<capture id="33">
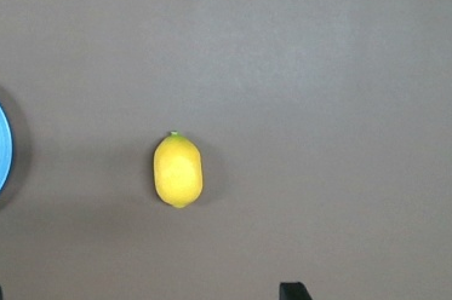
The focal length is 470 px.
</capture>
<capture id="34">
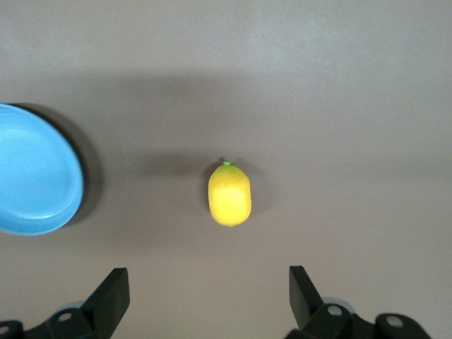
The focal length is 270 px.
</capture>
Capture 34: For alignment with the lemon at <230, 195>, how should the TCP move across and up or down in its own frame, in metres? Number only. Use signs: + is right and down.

(0.015, -0.007)

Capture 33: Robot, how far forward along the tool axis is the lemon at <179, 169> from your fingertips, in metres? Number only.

0.376

